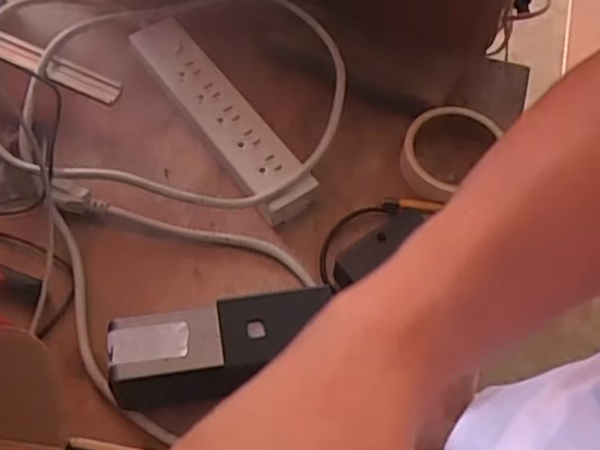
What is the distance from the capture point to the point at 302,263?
541mm

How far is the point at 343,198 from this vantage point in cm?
57.3

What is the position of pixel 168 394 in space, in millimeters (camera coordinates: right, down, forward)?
(-87, 113, 445)

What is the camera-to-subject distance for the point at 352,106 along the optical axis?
2.002ft

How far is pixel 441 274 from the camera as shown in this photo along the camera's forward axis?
18.7 cm

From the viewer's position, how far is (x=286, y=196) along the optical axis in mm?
545

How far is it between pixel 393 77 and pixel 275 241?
7.58 inches

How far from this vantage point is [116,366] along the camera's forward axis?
1.440ft

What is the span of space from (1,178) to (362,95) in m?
0.33

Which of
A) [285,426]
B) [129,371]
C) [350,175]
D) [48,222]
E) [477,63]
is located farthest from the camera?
[477,63]

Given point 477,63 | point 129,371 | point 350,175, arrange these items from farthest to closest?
point 477,63 > point 350,175 > point 129,371

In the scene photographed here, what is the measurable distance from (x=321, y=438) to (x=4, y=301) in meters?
0.42

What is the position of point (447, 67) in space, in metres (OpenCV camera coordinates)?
(0.142, -0.152, 0.643)

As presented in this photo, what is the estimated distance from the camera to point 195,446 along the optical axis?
157 mm

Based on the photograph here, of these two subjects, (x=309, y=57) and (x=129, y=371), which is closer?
(x=129, y=371)

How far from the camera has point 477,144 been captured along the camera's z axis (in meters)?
0.59

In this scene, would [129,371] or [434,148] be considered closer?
[129,371]

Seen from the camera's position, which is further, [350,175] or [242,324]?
[350,175]

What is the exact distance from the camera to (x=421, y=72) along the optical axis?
62.7 cm

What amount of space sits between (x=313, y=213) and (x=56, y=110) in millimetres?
233

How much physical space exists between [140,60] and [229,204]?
0.18 m

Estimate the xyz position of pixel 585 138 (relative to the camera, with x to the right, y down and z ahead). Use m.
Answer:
(0.103, -0.031, 0.242)

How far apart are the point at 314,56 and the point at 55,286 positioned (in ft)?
1.00
